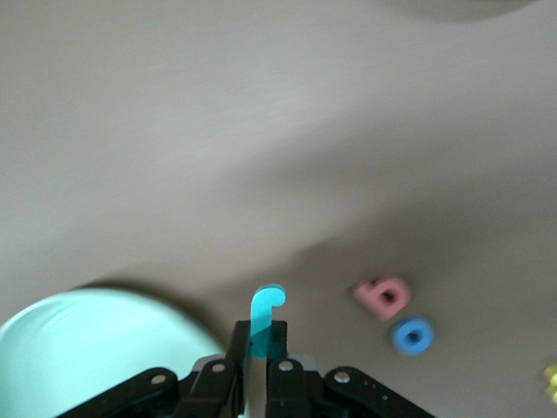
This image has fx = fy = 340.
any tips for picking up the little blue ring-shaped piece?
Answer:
pinch it gently across its outer edges from above, since it's small and lying flat on the surface.
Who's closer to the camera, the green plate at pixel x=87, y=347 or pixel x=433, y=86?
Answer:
pixel x=433, y=86
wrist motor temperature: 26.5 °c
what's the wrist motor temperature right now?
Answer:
the wrist motor is at 26.5 °c.
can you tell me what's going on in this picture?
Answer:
a black gripper is holding a curved turquoise piece over a plain greyish surface, with a big mint green round item on the left and a few small colourful pieces on the right.
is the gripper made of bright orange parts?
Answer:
no, it's mostly black
